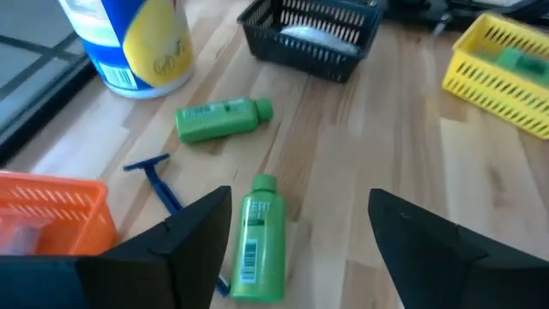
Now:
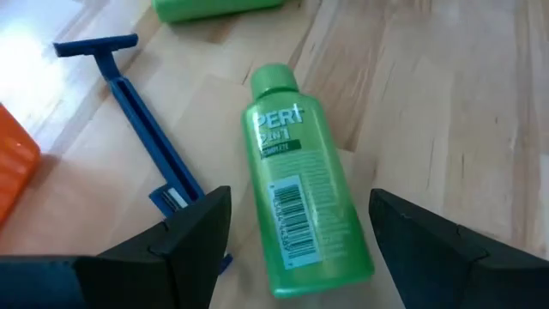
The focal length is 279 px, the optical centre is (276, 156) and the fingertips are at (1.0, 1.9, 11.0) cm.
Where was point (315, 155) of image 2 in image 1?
[268, 230]
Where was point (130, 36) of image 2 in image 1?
[165, 155]
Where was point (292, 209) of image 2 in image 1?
[250, 254]
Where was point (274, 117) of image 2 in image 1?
[255, 205]
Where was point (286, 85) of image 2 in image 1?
[268, 188]
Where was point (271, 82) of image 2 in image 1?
[261, 185]
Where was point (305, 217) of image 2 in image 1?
[254, 260]
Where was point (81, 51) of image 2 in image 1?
[136, 167]
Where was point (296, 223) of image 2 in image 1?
[249, 262]
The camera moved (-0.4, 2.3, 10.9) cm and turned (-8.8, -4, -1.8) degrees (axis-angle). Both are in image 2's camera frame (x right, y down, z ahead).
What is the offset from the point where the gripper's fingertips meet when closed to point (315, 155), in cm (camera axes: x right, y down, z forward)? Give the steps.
In image 1: (268, 230)
Lens distortion: small
Corrected for the turn = (268, 230) rotated by (8.8, 4, 1.8) degrees = (286, 186)
Disparity in y = 186 - 155 = 31 px
Pixels from centre = 186 - 156 = 30 px
Depth = (focal length · move down - pixels from centre · move ahead) / disparity = (279 · 2.3 - 30 · 10.9) / 31 = (641.7 - 327) / 31 = 314.7 / 31 = 10.2 cm
Right of the camera = (x - centre x) · depth / focal length = (315 - 276) · 10.2 / 279 = 1.4 cm
Down from the camera = (y - centre y) · depth / focal length = (155 - 156) · 10.2 / 279 = 0.0 cm
Offset = (right, down, depth) - fingertips = (1.4, 0.0, 10.2) - (1.0, 1.9, 11.0) = (0.4, -1.9, -0.8) cm
Is that point where the fingertips would close? no
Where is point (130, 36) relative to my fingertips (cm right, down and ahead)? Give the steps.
In image 1: (165, 155)
Lens distortion: small
Corrected for the turn = (165, 155) rotated by (8.8, 4, 1.8) degrees = (186, 109)
Disparity in y = 109 - 36 = 73 px
Pixels from centre = 109 - 156 = -47 px
Depth = (focal length · move down - pixels from centre · move ahead) / disparity = (279 · 2.3 - (-47) · 10.9) / 73 = (641.7 - (-512.3)) / 73 = 1154 / 73 = 15.8 cm
Right of the camera = (x - centre x) · depth / focal length = (130 - 276) · 15.8 / 279 = -8.3 cm
Down from the camera = (y - centre y) · depth / focal length = (36 - 156) · 15.8 / 279 = -6.8 cm
Offset = (right, down, depth) - fingertips = (-8.3, -6.8, 15.8) - (1.0, 1.9, 11.0) = (-9.3, -8.7, 4.8) cm
Is that point where the fingertips would close? no
